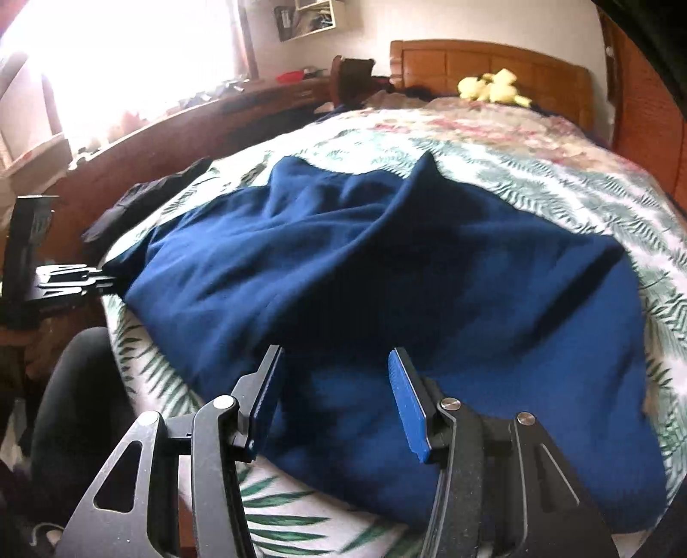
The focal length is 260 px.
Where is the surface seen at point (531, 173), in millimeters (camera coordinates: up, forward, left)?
(219, 378, -384)

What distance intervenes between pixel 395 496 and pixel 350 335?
0.083m

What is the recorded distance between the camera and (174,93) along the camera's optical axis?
113.9 cm

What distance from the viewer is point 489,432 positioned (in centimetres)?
6.4

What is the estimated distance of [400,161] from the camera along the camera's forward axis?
0.451m

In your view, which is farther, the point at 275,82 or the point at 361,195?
the point at 275,82

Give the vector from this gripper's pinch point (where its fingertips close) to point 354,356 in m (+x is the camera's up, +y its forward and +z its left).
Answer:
(0.000, 0.000, -0.008)

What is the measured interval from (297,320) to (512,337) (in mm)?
124

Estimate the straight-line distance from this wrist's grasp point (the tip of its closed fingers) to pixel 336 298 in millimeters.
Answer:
30

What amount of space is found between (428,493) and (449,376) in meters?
0.063

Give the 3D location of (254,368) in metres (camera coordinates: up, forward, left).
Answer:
(-0.040, 0.119, 0.039)

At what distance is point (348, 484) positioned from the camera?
0.090 meters

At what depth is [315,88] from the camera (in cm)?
151.7

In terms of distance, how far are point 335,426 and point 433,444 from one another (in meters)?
0.055

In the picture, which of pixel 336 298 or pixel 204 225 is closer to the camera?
pixel 336 298

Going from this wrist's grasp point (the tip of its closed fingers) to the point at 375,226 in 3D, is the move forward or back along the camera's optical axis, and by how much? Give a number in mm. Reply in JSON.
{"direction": "forward", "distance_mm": 23}

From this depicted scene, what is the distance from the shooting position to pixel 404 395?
88 mm

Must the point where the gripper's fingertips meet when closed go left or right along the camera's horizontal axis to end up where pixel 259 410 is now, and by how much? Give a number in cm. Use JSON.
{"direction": "left", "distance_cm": 2.5}

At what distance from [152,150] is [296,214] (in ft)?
3.713

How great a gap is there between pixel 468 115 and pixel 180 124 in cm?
140.5

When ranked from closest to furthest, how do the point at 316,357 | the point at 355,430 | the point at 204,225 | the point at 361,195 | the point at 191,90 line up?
the point at 355,430
the point at 316,357
the point at 204,225
the point at 361,195
the point at 191,90

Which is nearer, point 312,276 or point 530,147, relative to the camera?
point 312,276

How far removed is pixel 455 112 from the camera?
3.417 feet

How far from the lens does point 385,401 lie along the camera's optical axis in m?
0.114

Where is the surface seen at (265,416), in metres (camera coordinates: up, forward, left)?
(-0.044, 0.078, 0.023)

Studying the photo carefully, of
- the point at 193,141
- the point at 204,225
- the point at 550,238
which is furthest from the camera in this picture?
the point at 193,141

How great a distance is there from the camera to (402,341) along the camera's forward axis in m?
0.135
